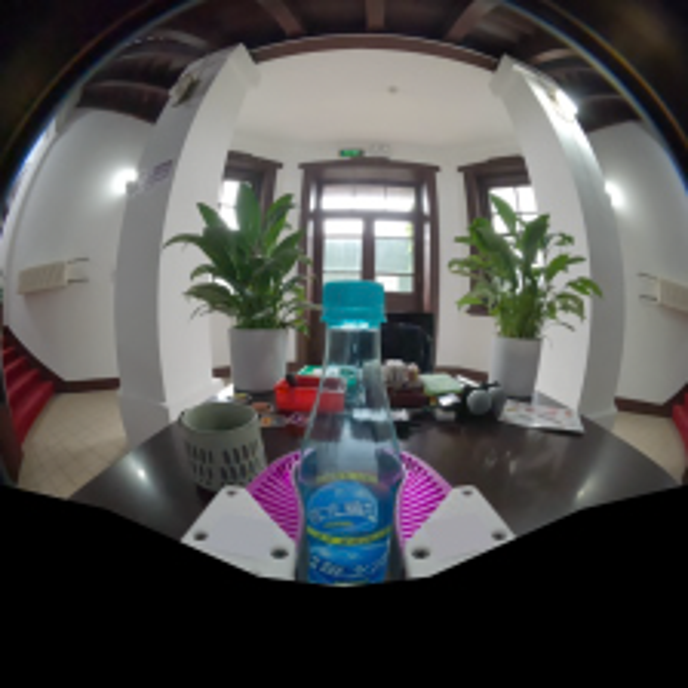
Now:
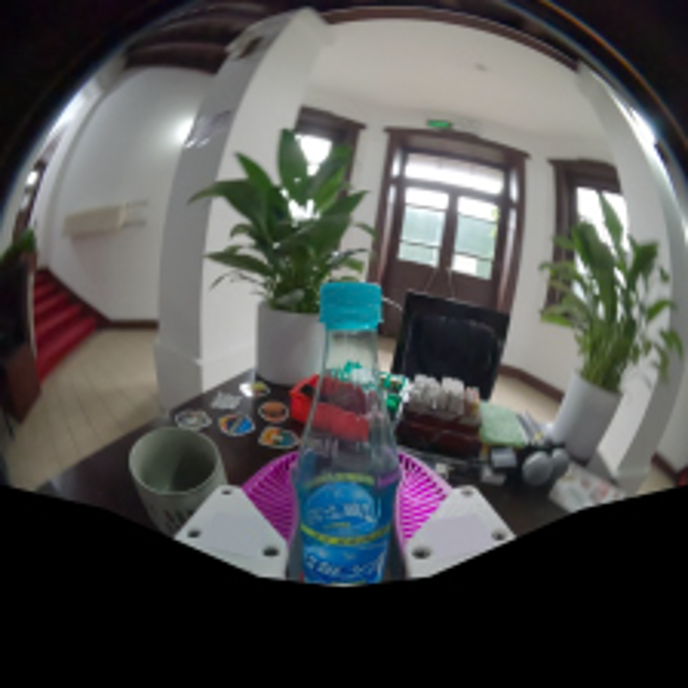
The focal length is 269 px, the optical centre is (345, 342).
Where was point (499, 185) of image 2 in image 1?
[411, 202]
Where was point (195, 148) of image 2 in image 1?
[140, 198]
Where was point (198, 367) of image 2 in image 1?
[164, 409]
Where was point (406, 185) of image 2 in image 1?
[324, 217]
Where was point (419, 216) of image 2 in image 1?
[338, 245]
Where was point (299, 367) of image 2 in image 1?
[271, 375]
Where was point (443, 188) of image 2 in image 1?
[359, 215]
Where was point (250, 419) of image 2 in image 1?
hidden
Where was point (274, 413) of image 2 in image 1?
[263, 409]
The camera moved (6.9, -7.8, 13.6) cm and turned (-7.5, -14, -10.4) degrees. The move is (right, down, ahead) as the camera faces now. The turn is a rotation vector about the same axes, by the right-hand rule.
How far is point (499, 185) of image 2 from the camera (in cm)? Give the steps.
Match in image 1: (411, 202)
Lens distortion: too large to triangulate
Depth by eye ≈ 260.8 cm
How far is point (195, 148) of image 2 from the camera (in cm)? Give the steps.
Match in image 1: (140, 198)
Lens distortion: too large to triangulate
Depth by eye ≈ 91.1 cm
